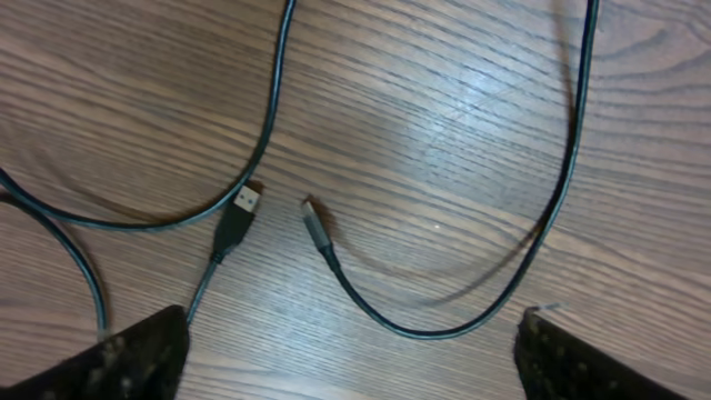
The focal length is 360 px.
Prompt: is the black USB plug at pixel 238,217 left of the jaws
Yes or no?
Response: yes

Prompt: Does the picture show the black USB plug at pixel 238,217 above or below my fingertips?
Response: above

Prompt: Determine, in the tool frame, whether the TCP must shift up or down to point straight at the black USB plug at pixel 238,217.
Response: down

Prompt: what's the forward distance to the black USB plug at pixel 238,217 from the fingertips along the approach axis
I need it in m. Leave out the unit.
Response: 0.116

